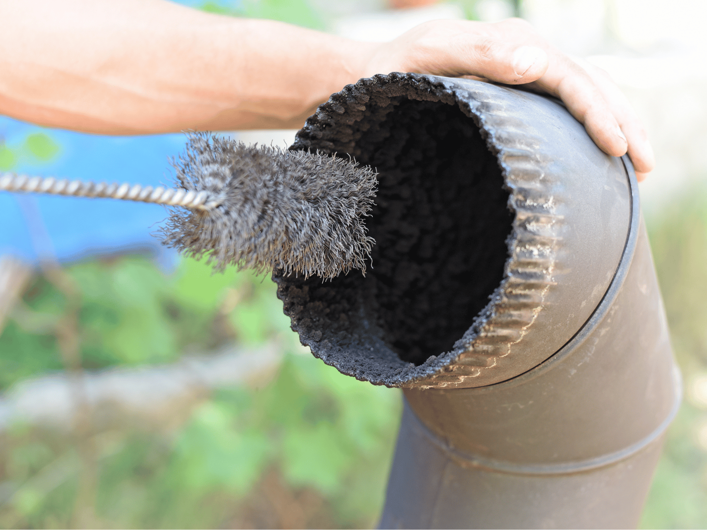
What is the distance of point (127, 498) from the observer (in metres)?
2.11

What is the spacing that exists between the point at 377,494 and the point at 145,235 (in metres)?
1.54

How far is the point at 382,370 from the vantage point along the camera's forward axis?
0.63 m

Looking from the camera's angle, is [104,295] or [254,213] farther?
[104,295]

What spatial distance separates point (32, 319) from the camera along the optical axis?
2.19 meters

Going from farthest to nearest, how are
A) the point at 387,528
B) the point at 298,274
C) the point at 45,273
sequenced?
the point at 45,273 → the point at 387,528 → the point at 298,274

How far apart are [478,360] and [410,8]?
3.61 m

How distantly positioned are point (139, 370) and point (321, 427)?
1.02m

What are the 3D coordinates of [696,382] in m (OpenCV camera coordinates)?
(1.61, 0.55, 2.56)

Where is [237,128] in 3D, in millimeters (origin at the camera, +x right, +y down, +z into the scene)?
(-219, -257, 1040)

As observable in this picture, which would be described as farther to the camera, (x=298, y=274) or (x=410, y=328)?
(x=410, y=328)

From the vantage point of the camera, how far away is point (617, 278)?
2.16 feet

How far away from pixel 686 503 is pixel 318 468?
1465 millimetres

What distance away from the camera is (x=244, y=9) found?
1.68m

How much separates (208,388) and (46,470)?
0.66m

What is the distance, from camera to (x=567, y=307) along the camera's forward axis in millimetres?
591

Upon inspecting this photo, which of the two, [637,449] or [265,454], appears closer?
[637,449]

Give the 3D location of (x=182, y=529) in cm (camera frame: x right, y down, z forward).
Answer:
(-63, 97, 204)

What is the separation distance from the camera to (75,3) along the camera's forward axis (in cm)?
86

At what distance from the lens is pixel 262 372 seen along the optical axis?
2.46 metres

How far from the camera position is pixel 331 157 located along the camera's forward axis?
73cm

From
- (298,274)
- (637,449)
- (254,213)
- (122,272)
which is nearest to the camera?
(254,213)

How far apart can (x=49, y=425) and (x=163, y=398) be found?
1.41 feet
